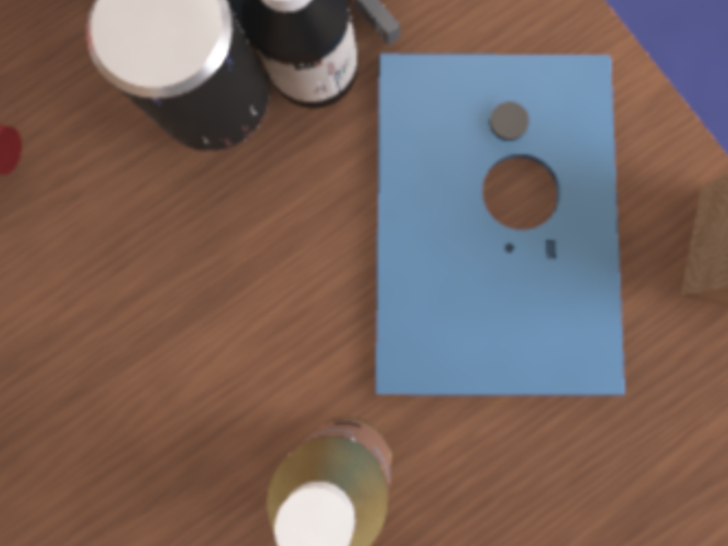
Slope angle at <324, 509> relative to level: 0 deg
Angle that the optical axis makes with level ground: 83 deg
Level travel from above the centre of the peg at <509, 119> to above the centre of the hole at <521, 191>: 1.8 inches
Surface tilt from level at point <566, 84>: 0 deg
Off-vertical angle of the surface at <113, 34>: 90 deg
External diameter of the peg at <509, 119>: 1.0 inches
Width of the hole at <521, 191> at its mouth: 1.9 inches
